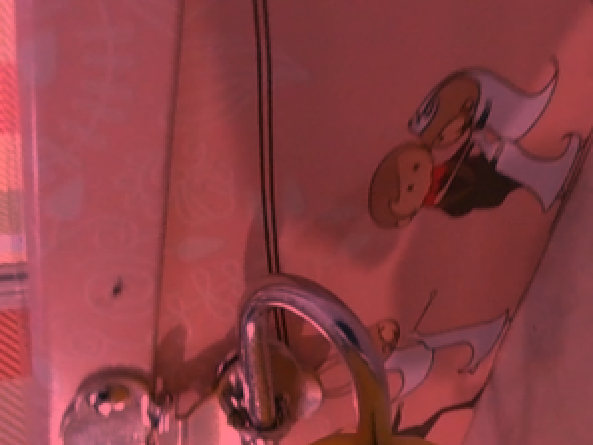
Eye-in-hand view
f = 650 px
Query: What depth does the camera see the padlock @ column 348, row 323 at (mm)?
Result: Approx. 80 mm.
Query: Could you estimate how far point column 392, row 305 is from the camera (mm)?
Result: Approx. 103 mm.
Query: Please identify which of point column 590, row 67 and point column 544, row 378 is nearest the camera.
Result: Point column 590, row 67.
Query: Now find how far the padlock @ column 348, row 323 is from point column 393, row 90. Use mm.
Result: Approx. 30 mm.
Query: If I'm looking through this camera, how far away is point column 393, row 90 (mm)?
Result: Approx. 80 mm.
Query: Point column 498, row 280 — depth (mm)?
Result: Approx. 113 mm.
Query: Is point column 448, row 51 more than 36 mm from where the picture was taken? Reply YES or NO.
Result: YES.
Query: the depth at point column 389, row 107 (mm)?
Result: Approx. 81 mm.
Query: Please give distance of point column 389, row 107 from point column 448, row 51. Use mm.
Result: Approx. 10 mm.
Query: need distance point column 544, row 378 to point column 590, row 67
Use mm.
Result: Approx. 58 mm.
